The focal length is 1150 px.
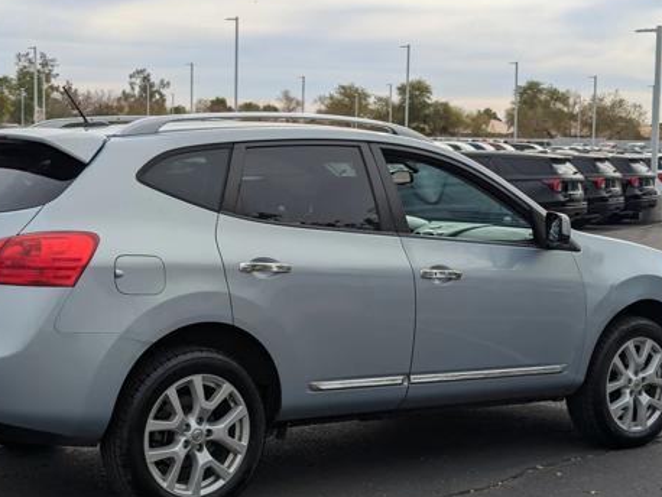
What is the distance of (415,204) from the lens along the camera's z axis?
5.95 m

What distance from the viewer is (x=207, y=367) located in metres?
4.88

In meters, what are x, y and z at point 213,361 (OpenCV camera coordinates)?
(-0.50, 0.48, 4.88)

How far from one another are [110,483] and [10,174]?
1.41 m

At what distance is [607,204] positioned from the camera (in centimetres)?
2553

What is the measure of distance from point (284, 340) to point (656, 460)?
2328 mm

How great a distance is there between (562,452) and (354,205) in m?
1.91

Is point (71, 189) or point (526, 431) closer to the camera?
point (71, 189)

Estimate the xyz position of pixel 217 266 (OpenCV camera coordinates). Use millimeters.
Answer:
(-486, 77, 4920)

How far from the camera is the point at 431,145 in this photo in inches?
230

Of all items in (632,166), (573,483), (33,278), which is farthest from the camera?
(632,166)

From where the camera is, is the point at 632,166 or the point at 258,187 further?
the point at 632,166

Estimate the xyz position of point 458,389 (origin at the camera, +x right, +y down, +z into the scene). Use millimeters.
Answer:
(634, 700, 5750)

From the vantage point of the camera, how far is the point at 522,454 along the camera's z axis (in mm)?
6249

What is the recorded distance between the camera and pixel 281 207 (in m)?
5.27

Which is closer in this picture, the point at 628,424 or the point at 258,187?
the point at 258,187

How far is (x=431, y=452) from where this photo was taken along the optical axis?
20.4 feet

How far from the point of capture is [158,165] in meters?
5.02

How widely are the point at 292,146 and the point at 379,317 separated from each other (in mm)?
898

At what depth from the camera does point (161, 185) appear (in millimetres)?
4979

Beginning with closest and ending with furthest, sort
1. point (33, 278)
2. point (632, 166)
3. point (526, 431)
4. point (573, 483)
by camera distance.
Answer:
point (33, 278), point (573, 483), point (526, 431), point (632, 166)

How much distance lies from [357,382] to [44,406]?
1.50 meters

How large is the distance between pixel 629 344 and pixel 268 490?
2205mm
